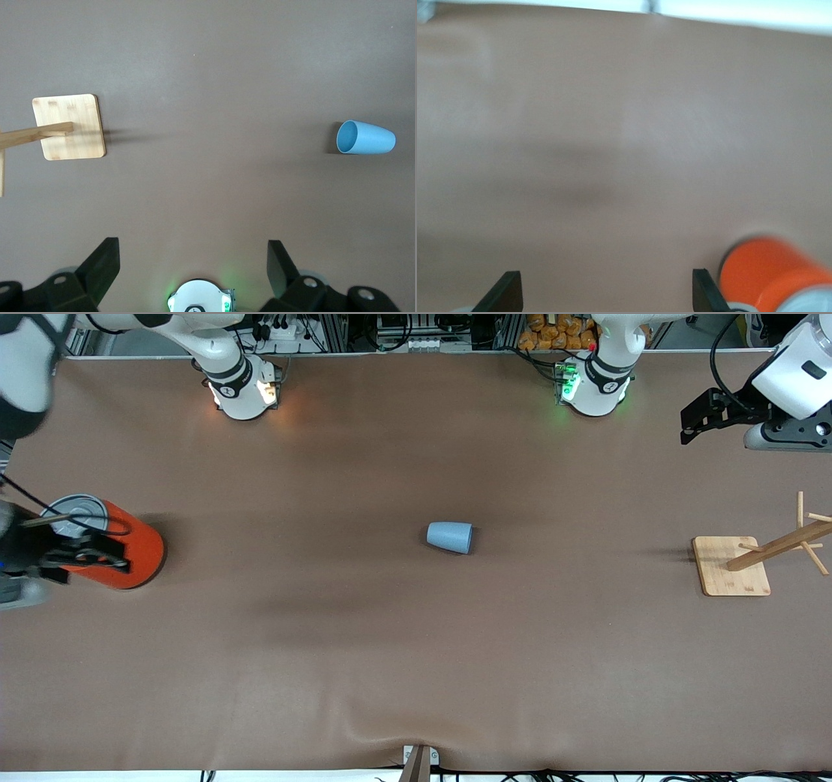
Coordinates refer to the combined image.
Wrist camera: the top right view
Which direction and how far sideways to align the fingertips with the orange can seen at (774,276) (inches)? Right: 9.8 in.
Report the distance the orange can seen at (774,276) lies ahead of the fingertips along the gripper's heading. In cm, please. 27.7 cm.
